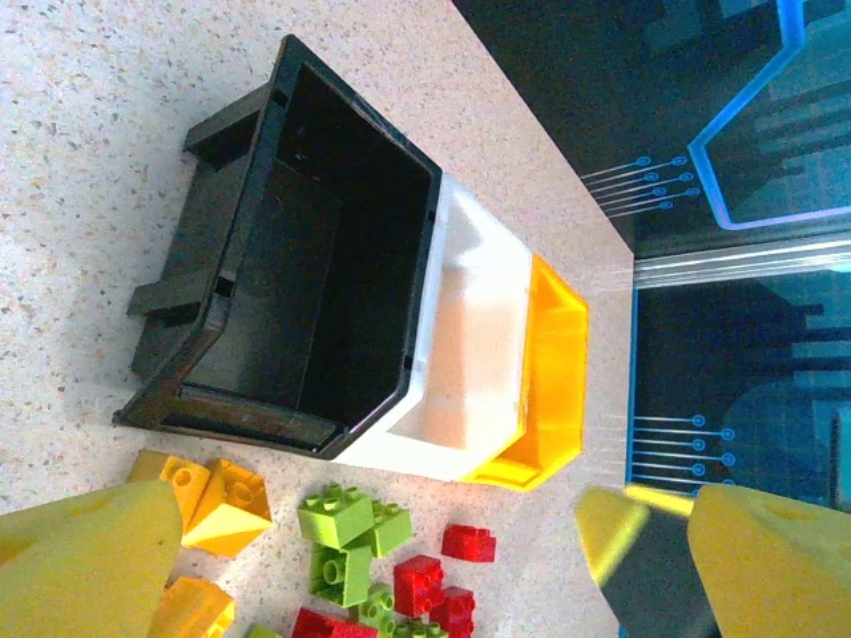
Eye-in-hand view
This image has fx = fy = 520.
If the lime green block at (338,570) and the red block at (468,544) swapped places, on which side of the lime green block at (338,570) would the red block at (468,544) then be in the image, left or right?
Left.
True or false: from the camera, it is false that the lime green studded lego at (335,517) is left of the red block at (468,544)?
False.
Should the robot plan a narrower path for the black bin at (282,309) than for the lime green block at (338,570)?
No.
